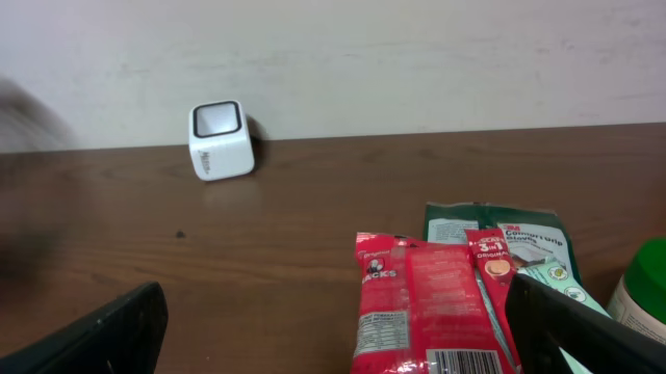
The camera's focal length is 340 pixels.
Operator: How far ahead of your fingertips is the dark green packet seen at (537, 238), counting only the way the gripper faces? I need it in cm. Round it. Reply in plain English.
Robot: The approach depth from the fingertips to the dark green packet seen at (537, 238) is about 20 cm.
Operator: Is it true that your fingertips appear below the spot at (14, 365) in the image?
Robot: No.
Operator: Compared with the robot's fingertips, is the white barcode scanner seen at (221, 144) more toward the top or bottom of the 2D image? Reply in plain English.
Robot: The white barcode scanner seen at (221, 144) is closer to the top edge than the robot's fingertips.
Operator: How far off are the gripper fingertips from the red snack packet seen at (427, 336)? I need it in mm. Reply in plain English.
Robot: The straight-line distance between the gripper tips and the red snack packet seen at (427, 336) is 159 mm.
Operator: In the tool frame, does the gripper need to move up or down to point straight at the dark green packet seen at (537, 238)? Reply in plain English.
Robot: For pointing at the dark green packet seen at (537, 238), the required vertical shift in the tool frame is down.
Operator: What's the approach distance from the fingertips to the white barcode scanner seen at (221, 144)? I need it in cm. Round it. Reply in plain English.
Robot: Along the tool axis, the white barcode scanner seen at (221, 144) sits beyond the tool tip by 39 cm.
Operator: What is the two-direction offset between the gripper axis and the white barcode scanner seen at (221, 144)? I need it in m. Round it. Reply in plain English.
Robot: To center the white barcode scanner seen at (221, 144) on the tool axis, the gripper moves 0.16 m left and 0.08 m down.
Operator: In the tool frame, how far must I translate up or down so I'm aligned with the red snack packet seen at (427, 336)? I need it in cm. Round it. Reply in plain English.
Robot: For the arm to point straight at the red snack packet seen at (427, 336), its up/down shift in the gripper's own frame is 11 cm down.
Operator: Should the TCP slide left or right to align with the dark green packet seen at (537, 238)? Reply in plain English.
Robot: To grasp the dark green packet seen at (537, 238), the jaws have to slide right.
